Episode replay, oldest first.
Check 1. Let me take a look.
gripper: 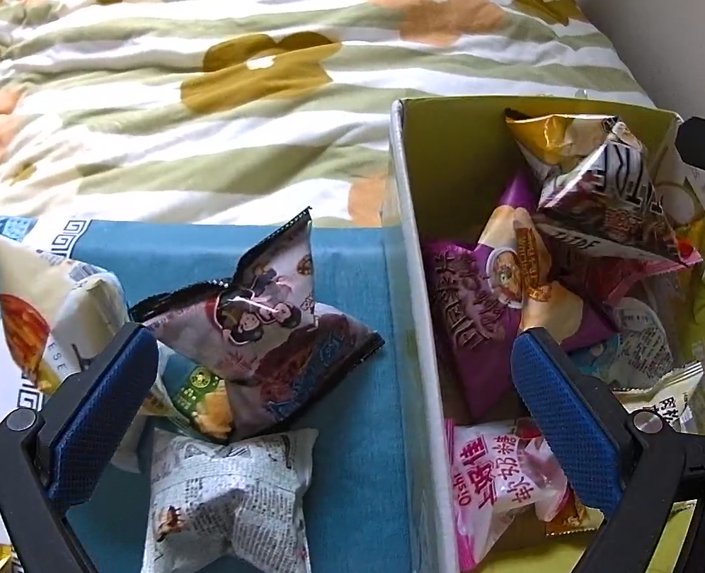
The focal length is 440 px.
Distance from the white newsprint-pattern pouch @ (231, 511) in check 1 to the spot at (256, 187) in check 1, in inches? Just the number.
18
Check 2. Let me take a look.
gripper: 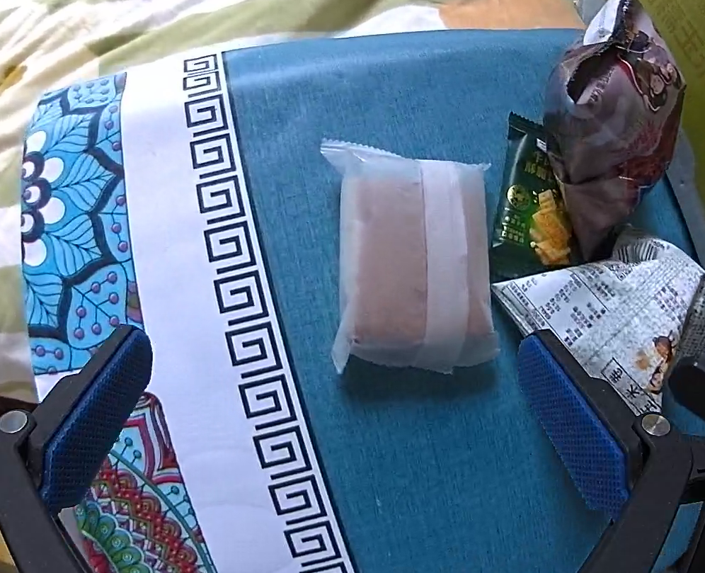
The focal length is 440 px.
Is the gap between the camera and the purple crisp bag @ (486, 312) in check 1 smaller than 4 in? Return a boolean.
false
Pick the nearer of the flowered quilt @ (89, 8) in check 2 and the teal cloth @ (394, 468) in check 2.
teal cloth
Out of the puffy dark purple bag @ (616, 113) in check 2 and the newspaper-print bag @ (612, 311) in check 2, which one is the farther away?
newspaper-print bag
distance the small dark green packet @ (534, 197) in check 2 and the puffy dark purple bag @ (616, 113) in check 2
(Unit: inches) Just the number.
3
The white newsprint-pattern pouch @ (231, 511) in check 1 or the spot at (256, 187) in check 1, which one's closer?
white newsprint-pattern pouch @ (231, 511) in check 1
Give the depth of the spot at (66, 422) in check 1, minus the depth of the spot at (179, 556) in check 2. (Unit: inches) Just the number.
-4
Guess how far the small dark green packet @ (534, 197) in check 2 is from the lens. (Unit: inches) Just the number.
9
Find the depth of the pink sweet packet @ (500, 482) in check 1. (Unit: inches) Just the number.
9
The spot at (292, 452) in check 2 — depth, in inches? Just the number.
8
